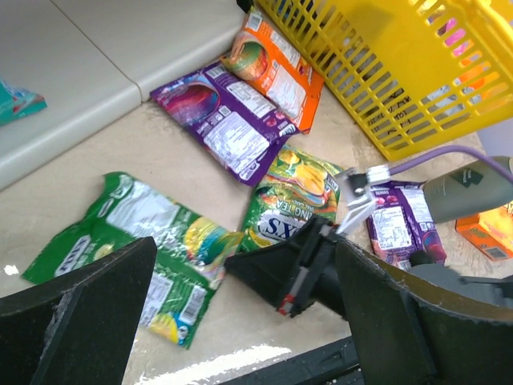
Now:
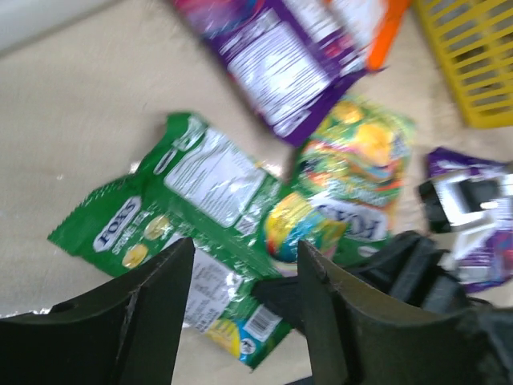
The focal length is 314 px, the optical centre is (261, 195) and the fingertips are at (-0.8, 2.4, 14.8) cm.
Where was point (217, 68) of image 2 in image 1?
[196, 143]
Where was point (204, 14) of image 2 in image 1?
[185, 111]
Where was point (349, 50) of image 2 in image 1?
[283, 120]
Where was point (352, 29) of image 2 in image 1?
[284, 107]
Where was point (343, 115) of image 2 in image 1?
[285, 160]
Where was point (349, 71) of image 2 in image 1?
[285, 133]
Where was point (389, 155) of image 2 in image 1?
[324, 187]
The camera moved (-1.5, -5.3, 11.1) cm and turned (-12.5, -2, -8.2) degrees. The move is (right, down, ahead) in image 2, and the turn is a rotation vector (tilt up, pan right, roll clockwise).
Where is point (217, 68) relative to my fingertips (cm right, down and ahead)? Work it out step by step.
In image 1: (196, 143)
Lens distortion: small
Corrected for the turn = (196, 143) rotated by (12.5, 2, 8.2) degrees = (217, 61)
Shift in y = 61 - 68 = -7 px, too small to triangulate
Estimated depth ≈ 26.1 cm
Right of the camera = (x - centre x) × depth / focal length = (217 - 261) × 26.1 / 314 = -3.7 cm
Down from the camera = (y - centre y) × depth / focal length = (68 - 195) × 26.1 / 314 = -10.6 cm
From the fingertips = (right, down, depth) - fingertips = (-3.7, -10.6, 26.1) - (-0.8, 2.4, 14.8) = (-2.9, -13.0, 11.3) cm
Between the fingers? no
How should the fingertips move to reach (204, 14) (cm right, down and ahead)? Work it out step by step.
In image 1: (185, 111)
Lens distortion: small
Corrected for the turn = (185, 111) rotated by (12.5, 2, 8.2) degrees = (209, 22)
Shift in y = 22 - 14 = 8 px, too small to triangulate
Estimated depth ≈ 23.7 cm
Right of the camera ≈ -4.4 cm
Down from the camera ≈ -13.8 cm
From the fingertips = (right, down, depth) - fingertips = (-4.4, -13.8, 23.7) - (-0.8, 2.4, 14.8) = (-3.6, -16.2, 8.9) cm
Between the fingers? no
